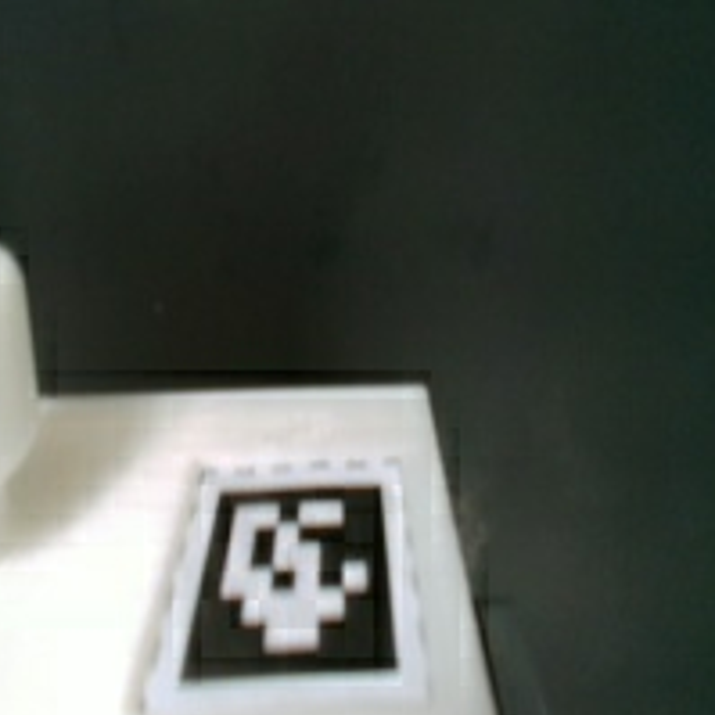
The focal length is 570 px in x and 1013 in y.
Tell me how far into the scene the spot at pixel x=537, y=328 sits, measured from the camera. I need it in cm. 13.6 cm
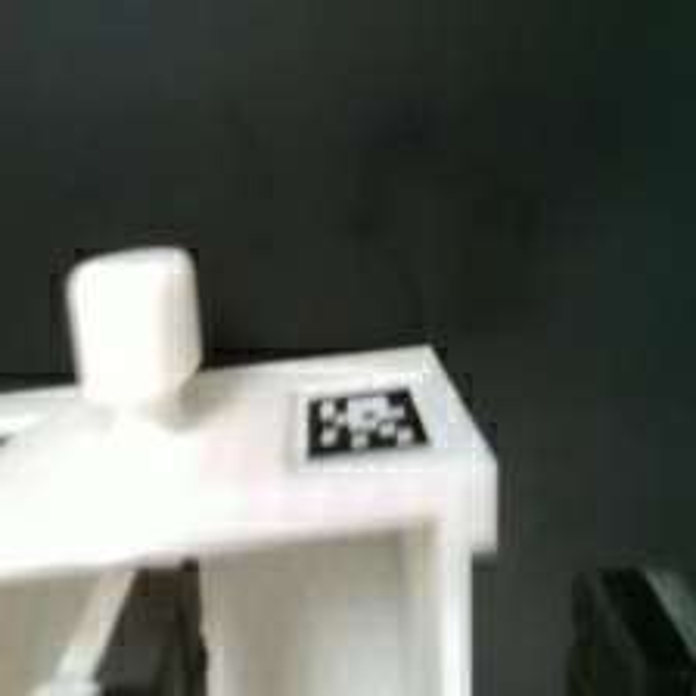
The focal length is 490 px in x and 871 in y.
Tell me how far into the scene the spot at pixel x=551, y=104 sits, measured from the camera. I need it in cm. 10.8 cm
